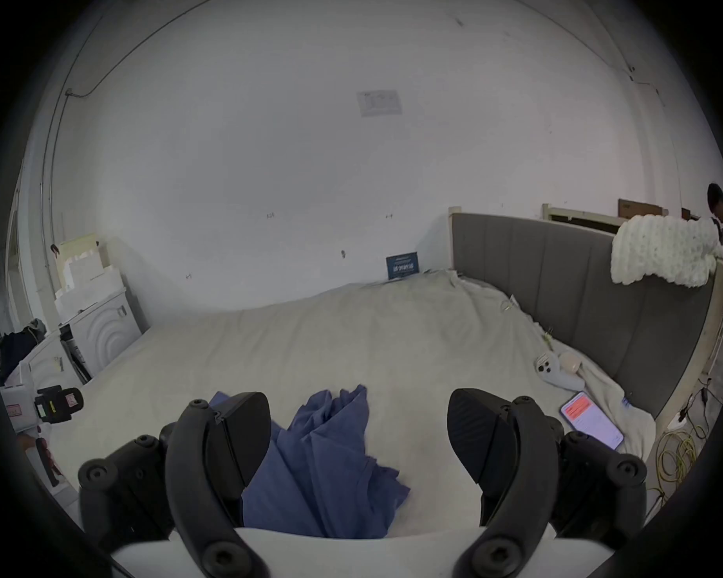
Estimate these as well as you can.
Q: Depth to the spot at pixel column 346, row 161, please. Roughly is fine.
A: Around 1.03 metres.
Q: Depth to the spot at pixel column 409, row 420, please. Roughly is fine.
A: Around 0.39 metres.
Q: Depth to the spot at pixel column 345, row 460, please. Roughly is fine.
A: Around 0.31 metres.
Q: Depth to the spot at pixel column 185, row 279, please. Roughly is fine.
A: Around 1.13 metres.
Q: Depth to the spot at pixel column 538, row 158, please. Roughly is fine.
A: Around 1.06 metres.
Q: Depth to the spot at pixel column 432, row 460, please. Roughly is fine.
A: Around 0.30 metres.
